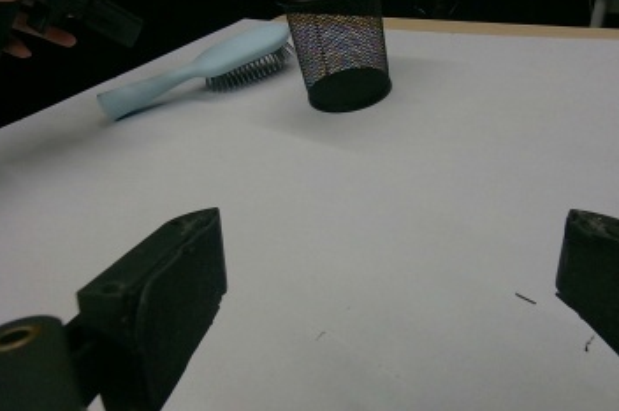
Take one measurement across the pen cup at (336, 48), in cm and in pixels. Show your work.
Real size ~ 7.4 cm
Opposite edges: (298, 54), (383, 42)
Size in pixels = sqrt((383 - 298)**2 + (54 - 42)**2) = 86 px
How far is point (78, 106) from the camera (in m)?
0.480
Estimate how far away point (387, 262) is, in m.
0.213
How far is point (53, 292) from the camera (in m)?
0.241
